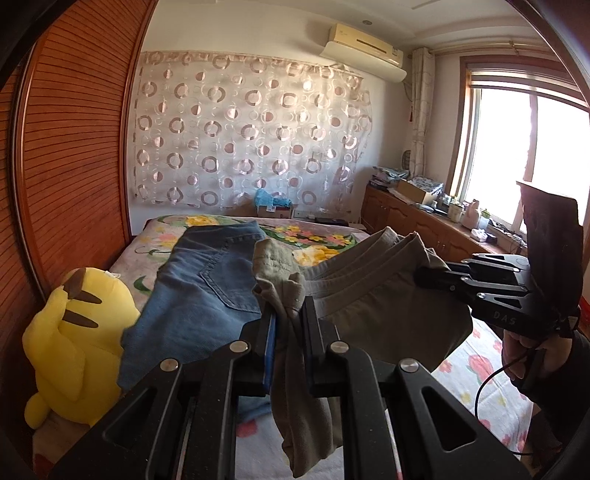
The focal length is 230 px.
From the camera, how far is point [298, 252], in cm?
That's 107.7 cm.
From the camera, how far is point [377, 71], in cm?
That's 146.1 cm.
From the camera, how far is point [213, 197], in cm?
That's 179.1 cm.
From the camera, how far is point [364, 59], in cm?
That's 132.5 cm.
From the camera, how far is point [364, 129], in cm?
That's 178.9 cm.
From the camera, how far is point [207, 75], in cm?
That's 130.7 cm.
